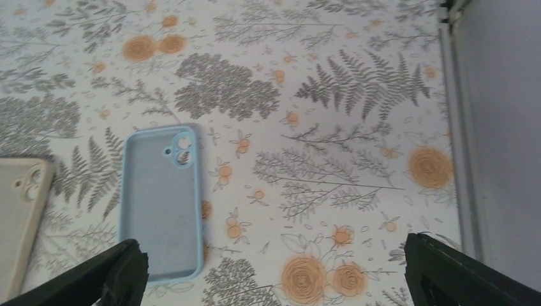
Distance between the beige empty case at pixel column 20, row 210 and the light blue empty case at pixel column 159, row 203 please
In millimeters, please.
The beige empty case at pixel column 20, row 210 and the light blue empty case at pixel column 159, row 203 are 138 mm apart.
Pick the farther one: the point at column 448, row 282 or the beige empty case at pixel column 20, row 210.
Comparing the point at column 448, row 282 with the beige empty case at pixel column 20, row 210, the object at greater depth is the beige empty case at pixel column 20, row 210.
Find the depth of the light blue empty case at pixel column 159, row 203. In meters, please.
The distance from the camera to the light blue empty case at pixel column 159, row 203 is 0.27 m.
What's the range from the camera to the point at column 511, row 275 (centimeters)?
From the lens, the point at column 511, row 275 is about 24 cm away.
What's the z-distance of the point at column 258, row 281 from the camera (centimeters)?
The estimated depth of the point at column 258, row 281 from the camera is 25 cm.
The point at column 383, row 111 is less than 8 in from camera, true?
No
